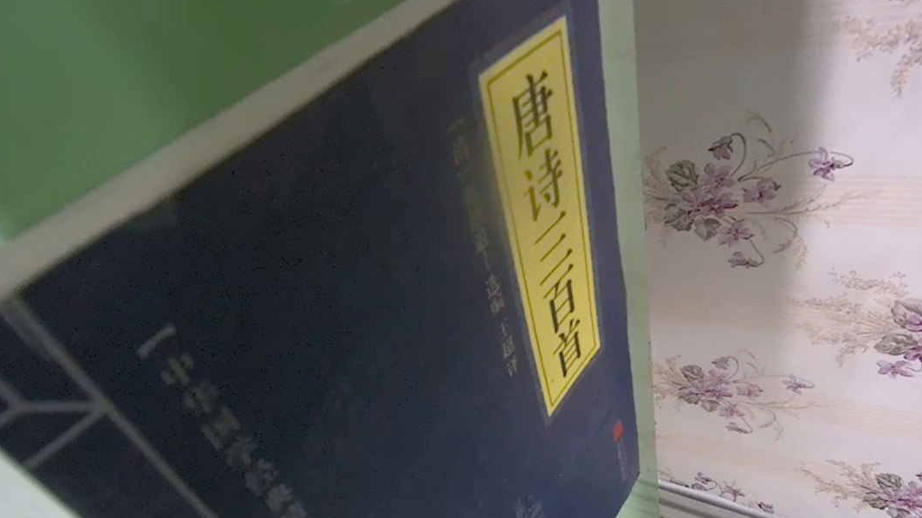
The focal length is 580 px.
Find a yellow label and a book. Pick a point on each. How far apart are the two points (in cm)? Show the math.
Yellow label: pixel (526, 85), depth ≈ 12.4 cm
Book: pixel (295, 356), depth ≈ 8.9 cm
Gap across the image ≈ 6.4 cm
Depth gap = 12.4 - 8.9 = 3.5 cm
Distance = sqrt(gap across the image^2 + depth gap^2) = sqrt(6.4^2 + 3.5^2) = 7.3 cm
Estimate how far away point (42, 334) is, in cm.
6.1
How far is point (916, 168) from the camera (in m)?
0.367
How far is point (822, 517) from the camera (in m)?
0.659
